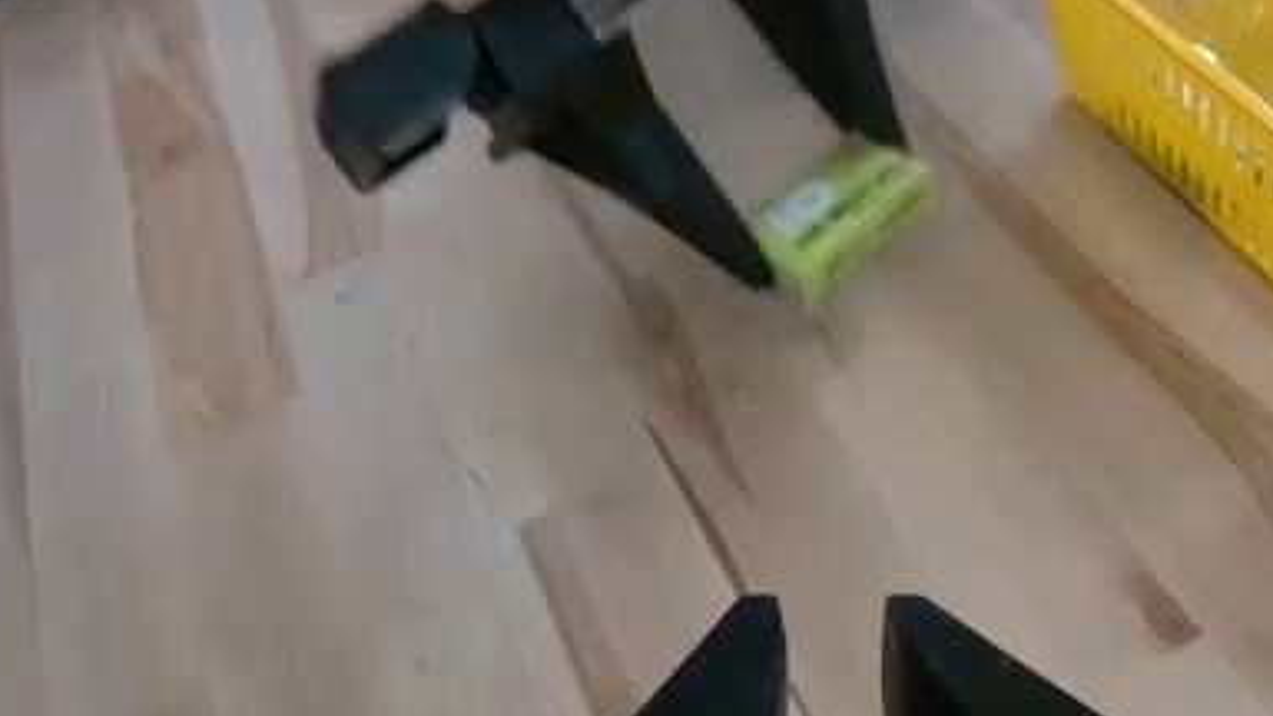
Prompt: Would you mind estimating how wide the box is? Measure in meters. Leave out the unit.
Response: 0.027

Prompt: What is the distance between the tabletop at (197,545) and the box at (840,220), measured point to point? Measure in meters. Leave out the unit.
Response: 0.200

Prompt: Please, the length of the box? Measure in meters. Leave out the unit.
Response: 0.053

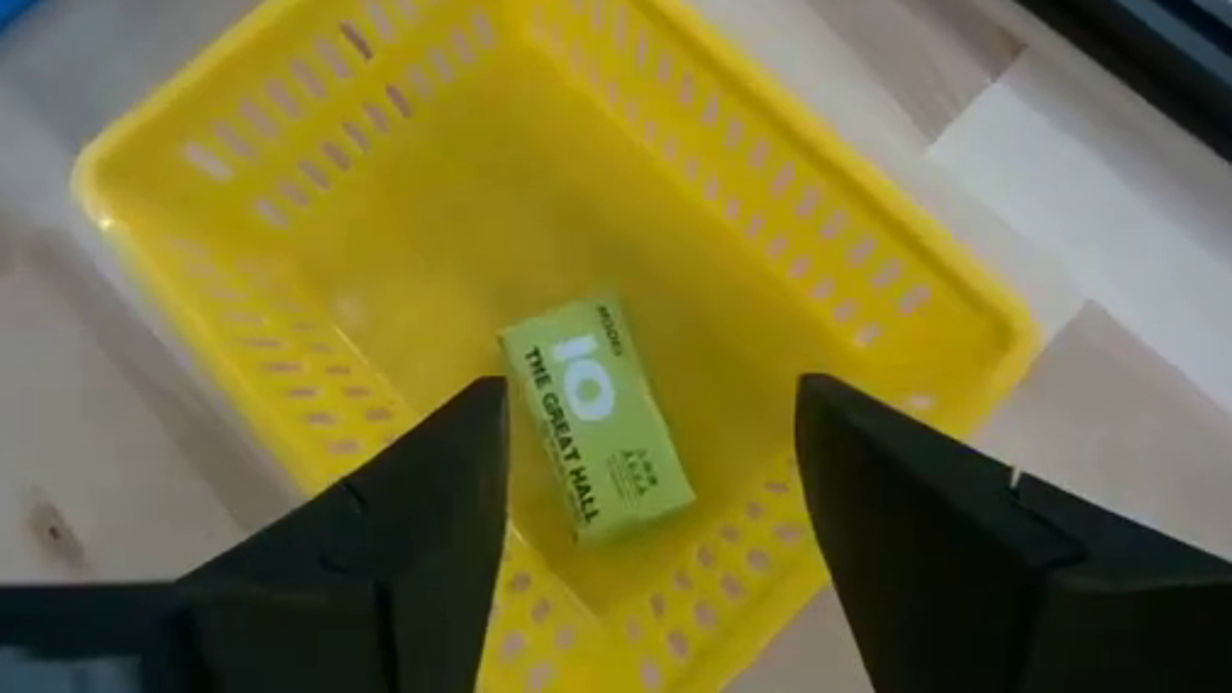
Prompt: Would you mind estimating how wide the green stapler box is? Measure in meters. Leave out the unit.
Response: 0.026

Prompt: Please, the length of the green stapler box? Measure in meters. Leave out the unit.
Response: 0.051

